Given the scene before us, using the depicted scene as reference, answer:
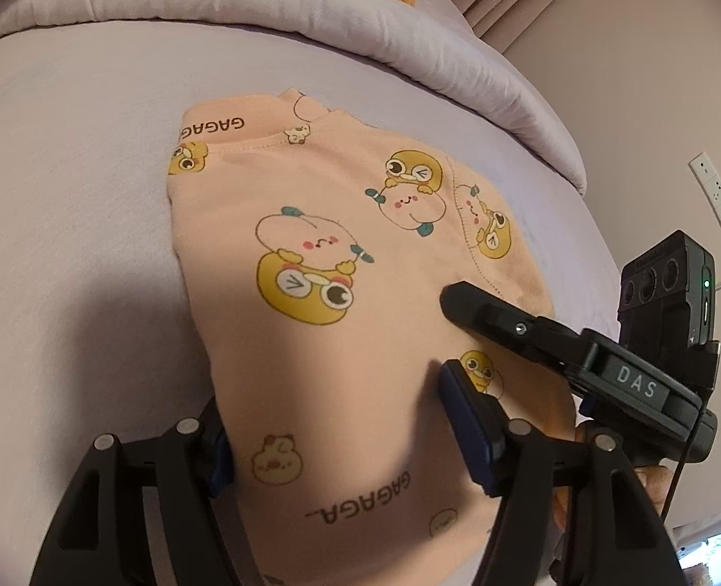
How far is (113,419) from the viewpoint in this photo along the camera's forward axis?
0.070m

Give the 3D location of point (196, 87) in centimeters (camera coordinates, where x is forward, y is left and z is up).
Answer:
(13.9, 9.9, 12.3)

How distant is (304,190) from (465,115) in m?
0.321

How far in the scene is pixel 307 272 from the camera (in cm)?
10.3

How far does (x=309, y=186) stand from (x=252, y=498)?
120mm

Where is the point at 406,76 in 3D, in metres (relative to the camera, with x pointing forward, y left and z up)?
(0.295, -0.054, 0.251)

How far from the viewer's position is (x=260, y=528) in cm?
6.9

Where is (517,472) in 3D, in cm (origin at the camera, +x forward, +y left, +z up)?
(5.9, -3.8, -4.3)

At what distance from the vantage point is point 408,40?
9.45 inches

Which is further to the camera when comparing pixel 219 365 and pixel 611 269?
pixel 611 269

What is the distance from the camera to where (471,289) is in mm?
132

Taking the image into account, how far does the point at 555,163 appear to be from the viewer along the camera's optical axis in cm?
47.1

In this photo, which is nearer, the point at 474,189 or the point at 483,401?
the point at 483,401

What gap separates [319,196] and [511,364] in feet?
0.390

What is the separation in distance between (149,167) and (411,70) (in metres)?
0.294

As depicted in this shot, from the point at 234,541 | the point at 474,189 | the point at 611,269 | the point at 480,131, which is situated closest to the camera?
the point at 234,541

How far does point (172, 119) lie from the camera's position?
0.123 metres

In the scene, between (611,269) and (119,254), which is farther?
(611,269)

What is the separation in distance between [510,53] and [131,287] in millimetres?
1515

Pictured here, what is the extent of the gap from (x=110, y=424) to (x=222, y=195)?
0.309 feet

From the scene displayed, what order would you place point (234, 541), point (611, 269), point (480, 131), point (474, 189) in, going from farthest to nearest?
point (611, 269)
point (480, 131)
point (474, 189)
point (234, 541)

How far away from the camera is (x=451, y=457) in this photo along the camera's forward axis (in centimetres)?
10.0

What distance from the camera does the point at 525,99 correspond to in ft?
1.115
